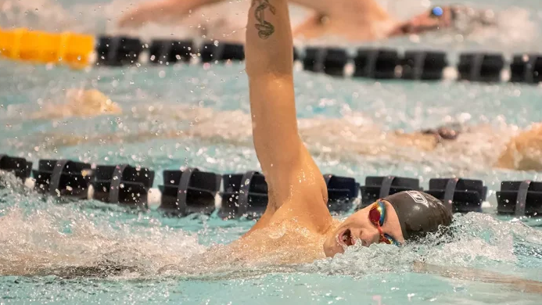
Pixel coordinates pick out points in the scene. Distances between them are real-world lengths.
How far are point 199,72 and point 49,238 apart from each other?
5382 mm

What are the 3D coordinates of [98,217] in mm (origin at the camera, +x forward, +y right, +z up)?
(8725, -667, -252)

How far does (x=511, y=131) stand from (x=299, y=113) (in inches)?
62.1

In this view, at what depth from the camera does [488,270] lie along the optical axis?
7057 millimetres

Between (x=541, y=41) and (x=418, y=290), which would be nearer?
(x=418, y=290)

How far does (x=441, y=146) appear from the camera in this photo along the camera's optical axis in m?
10.2

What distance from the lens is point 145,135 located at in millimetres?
10516

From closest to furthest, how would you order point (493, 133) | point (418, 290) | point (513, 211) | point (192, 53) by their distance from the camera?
point (418, 290) → point (513, 211) → point (493, 133) → point (192, 53)

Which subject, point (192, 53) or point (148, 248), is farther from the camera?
point (192, 53)

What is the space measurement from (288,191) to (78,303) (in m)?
0.78

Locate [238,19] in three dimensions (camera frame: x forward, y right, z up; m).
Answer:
(15.14, -0.22, 0.89)

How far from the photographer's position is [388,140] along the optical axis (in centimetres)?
1040

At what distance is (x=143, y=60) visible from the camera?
13.5m

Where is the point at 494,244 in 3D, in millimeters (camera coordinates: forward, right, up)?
(7505, 746, -307)

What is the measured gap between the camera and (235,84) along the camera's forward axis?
12532mm

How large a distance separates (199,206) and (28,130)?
1967 millimetres

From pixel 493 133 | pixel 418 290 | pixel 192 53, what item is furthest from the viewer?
pixel 192 53

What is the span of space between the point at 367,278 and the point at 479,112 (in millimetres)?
5337

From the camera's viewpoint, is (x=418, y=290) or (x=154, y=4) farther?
(x=154, y=4)

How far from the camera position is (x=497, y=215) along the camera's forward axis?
884 cm

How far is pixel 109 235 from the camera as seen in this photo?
26.2ft

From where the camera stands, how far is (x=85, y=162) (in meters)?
9.83

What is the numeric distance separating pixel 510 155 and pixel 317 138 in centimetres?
103
